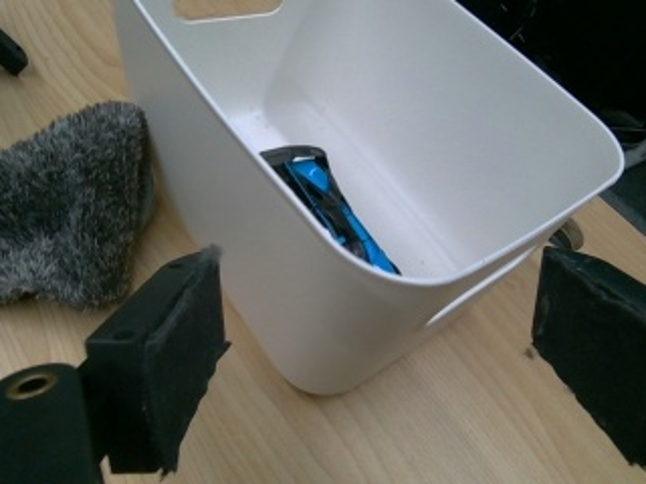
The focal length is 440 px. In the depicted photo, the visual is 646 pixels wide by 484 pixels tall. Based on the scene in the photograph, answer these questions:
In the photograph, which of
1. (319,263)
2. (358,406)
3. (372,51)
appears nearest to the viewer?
(319,263)

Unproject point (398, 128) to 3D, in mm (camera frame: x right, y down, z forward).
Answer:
(59, -89, 341)

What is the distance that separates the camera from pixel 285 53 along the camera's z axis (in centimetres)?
36.2

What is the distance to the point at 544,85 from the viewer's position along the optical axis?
23.7 centimetres

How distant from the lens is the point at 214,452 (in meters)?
0.231

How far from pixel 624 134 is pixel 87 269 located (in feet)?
7.090

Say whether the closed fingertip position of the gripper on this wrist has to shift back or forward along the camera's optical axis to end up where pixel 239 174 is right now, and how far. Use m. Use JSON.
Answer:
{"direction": "forward", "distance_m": 0.067}

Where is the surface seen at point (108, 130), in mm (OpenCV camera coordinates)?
(-115, -60, 239)

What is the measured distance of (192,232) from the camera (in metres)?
0.286

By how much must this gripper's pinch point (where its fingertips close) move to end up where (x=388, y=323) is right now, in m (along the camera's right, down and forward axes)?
(0.011, 0.024, 0.053)

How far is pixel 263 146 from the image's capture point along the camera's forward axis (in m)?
0.368

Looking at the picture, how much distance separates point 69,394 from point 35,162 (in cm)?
21.3

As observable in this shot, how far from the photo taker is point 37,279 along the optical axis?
0.754 feet

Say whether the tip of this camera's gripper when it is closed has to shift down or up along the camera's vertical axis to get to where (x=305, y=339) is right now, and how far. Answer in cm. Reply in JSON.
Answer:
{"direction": "down", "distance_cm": 3.8}

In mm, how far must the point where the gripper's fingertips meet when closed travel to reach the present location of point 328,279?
46

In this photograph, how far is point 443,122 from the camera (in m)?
0.305

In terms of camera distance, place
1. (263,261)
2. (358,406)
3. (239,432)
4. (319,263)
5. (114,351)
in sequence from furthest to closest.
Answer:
(358,406) → (239,432) → (263,261) → (319,263) → (114,351)

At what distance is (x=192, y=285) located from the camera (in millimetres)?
80

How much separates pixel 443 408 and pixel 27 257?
25.3 centimetres

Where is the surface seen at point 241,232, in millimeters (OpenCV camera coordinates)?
(-38, -4, 208)

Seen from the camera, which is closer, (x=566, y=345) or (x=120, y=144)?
(x=566, y=345)

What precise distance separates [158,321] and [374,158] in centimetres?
32.3

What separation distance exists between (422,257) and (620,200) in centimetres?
163.8

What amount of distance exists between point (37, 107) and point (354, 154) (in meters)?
0.249

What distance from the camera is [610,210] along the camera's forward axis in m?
0.425

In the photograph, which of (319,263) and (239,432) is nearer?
(319,263)
